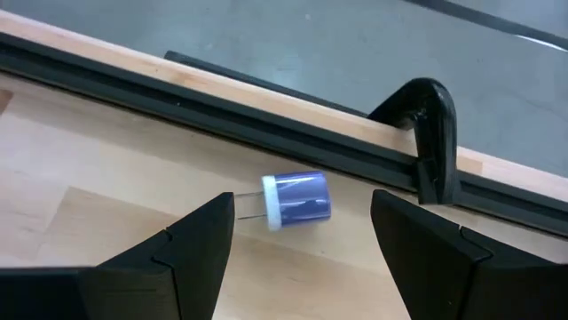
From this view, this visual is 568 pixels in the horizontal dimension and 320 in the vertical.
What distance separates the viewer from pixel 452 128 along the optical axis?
164 mm

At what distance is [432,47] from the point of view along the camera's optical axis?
44.10 inches

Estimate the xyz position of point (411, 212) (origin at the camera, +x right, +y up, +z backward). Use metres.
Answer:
(0.037, -0.015, -0.083)

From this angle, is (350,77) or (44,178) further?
(350,77)

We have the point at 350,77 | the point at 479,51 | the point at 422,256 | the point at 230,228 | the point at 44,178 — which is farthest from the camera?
the point at 479,51

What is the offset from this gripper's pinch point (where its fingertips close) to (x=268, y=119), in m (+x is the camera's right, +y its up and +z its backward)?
(-0.019, 0.042, -0.061)

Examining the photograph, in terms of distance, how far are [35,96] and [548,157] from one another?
143.8 centimetres

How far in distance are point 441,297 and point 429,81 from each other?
142mm

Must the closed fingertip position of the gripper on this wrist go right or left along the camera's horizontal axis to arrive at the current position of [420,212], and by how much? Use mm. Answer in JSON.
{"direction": "right", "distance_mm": 29}

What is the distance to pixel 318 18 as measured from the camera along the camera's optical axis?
1.09 m

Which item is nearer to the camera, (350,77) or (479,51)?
(350,77)

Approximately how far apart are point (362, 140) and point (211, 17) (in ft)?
3.44

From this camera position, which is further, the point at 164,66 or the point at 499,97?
the point at 499,97

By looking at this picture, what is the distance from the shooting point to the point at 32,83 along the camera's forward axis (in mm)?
178

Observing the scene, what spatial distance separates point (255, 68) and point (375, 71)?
0.44 m

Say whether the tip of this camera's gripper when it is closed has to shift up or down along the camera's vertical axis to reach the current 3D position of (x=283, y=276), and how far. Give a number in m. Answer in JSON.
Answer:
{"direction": "down", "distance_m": 0.050}

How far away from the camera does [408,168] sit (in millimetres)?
178

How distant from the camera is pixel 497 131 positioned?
1.06 metres

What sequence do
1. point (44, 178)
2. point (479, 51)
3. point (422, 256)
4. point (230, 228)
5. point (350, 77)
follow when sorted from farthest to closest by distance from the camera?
point (479, 51) → point (350, 77) → point (44, 178) → point (230, 228) → point (422, 256)

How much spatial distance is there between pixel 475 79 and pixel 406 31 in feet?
1.07

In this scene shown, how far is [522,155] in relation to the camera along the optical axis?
3.438 ft

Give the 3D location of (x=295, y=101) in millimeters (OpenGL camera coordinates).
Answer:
(8, 38, -189)

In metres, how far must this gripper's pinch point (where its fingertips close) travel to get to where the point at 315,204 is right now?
0.04

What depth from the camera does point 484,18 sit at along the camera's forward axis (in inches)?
46.85

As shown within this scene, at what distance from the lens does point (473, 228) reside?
7.28 inches

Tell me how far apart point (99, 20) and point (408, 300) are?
1.24 metres

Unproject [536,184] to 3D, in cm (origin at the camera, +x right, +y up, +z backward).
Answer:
(16.6, -1.6, -18.7)
